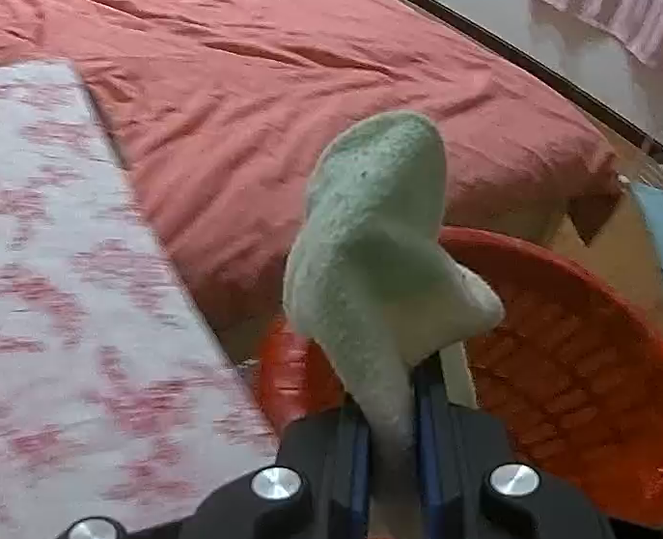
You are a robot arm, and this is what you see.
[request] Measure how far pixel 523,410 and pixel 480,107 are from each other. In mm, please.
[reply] 794 mm
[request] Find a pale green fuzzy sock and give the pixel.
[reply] 375,262
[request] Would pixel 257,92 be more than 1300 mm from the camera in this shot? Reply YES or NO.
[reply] NO
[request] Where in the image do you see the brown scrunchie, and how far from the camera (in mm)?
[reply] No brown scrunchie in view, so I can't say.
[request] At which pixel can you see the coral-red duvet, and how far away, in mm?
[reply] 224,30, 1207 mm
